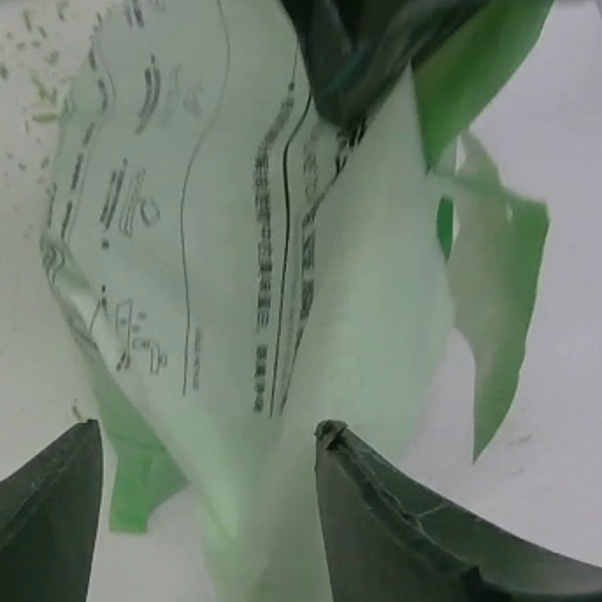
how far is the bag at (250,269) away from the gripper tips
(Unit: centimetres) 7.5
